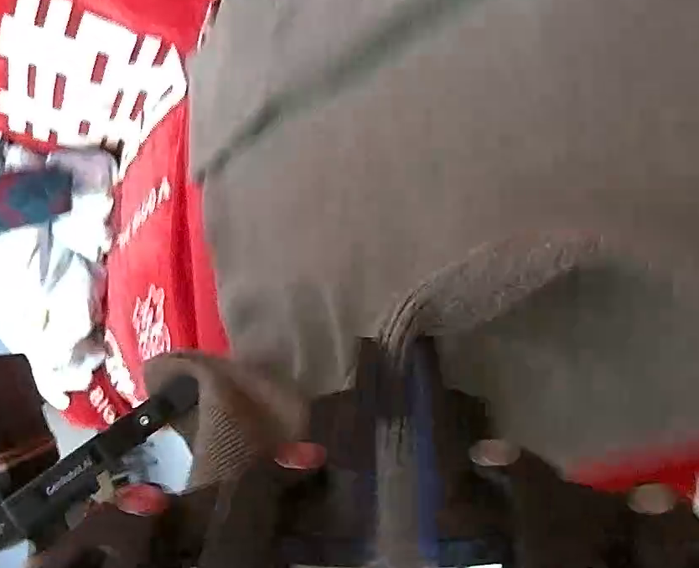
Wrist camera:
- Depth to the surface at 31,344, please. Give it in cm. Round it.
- About 97 centimetres.
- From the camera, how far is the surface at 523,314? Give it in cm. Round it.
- Close to 14 centimetres.
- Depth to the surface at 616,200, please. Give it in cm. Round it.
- I'd say 12 centimetres.
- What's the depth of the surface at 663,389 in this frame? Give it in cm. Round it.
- Maybe 11 centimetres.
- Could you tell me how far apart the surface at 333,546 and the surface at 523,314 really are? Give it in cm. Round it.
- roughly 9 centimetres
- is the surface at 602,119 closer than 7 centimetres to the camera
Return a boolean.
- False
